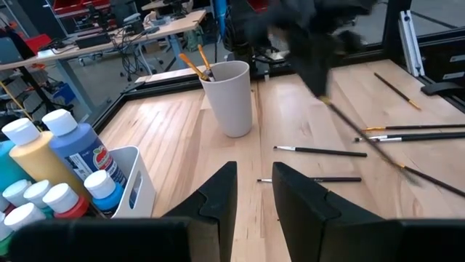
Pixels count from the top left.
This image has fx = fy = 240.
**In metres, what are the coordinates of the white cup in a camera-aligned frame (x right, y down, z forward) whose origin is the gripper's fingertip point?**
-0.019, -0.083, 0.255

